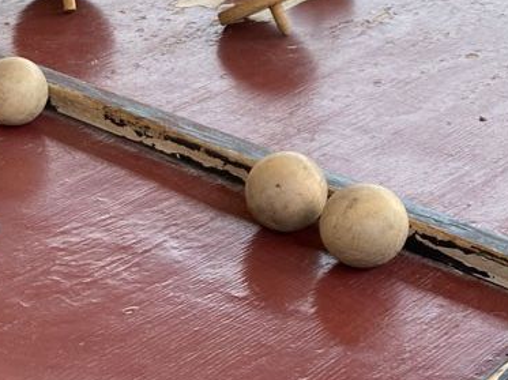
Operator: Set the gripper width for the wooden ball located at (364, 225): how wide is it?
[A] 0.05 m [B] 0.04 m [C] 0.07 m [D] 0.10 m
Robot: C
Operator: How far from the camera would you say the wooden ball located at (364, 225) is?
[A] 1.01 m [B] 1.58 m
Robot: B
